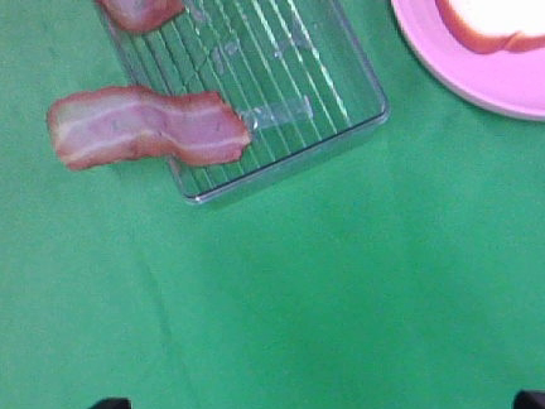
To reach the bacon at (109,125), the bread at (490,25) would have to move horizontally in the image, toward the left.
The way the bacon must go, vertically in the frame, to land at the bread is up.
